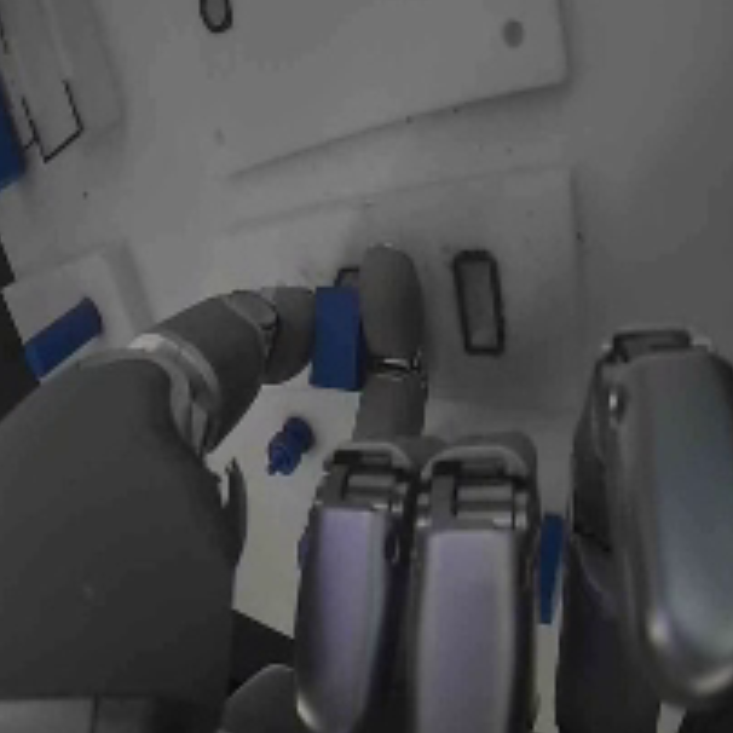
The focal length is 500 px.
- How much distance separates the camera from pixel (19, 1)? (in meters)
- Approximately 0.139 m.
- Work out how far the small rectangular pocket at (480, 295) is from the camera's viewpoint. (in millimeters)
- Depth: 127 mm.
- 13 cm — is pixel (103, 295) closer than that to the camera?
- No.
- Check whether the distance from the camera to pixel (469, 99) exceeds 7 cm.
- Yes.
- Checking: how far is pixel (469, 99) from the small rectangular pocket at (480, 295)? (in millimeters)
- That's roughly 40 mm.
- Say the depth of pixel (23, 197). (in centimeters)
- Around 22.7 cm.
